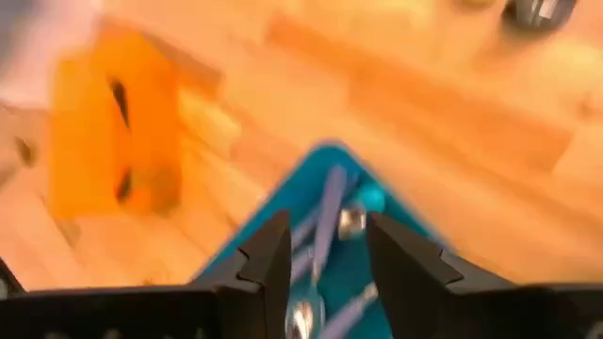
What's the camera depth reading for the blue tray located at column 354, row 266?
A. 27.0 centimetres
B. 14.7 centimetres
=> A
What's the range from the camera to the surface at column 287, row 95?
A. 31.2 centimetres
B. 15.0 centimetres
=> A
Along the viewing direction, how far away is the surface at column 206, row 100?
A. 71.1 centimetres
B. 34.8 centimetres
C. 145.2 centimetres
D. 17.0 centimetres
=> B
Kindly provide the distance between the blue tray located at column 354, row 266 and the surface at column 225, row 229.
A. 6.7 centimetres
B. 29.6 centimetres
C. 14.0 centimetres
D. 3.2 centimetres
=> C
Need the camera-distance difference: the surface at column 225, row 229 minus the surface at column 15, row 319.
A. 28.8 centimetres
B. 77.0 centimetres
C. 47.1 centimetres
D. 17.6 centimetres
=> A
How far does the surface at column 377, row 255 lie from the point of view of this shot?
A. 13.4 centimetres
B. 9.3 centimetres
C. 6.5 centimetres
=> B
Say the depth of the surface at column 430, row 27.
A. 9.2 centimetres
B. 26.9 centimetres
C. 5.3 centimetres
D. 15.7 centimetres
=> B
